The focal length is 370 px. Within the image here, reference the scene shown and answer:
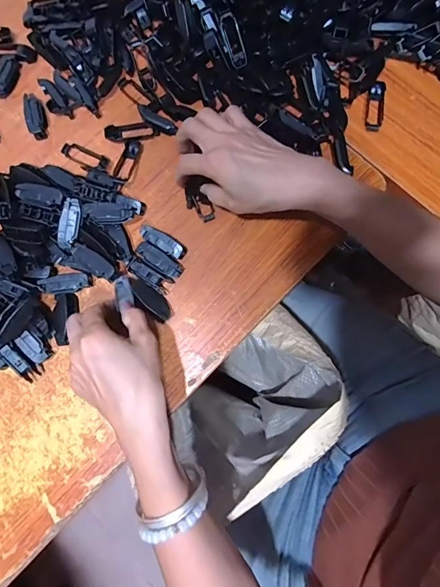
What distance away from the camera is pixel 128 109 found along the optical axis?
0.39m

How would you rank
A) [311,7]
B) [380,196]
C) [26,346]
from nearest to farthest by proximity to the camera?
[380,196] < [26,346] < [311,7]

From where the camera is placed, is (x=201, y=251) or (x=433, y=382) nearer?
(x=201, y=251)

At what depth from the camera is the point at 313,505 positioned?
40.6 cm

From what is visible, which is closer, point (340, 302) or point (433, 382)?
point (433, 382)

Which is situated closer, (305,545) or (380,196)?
(380,196)

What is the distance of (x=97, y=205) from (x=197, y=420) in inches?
11.81

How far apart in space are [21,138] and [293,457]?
1.422ft

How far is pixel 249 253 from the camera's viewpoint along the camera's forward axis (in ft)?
1.22

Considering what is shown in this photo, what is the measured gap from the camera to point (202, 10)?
35.4 centimetres

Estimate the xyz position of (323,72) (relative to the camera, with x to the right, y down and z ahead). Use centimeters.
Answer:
(11.0, -23.5, 37.2)

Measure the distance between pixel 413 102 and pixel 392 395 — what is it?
32.6 cm

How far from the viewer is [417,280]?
329 mm

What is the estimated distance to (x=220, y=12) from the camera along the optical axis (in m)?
0.36

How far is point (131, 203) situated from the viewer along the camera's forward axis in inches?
14.49

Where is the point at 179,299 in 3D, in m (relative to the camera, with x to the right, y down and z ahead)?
(-0.041, 0.005, 0.371)

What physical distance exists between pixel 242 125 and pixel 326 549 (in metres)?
0.40

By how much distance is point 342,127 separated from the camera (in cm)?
37.7

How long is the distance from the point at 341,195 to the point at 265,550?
385 mm

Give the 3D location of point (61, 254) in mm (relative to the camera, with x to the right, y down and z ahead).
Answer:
(-158, -40, 360)

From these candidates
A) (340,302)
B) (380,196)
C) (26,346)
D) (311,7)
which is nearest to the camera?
(380,196)

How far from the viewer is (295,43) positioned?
380mm

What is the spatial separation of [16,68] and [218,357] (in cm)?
39.3
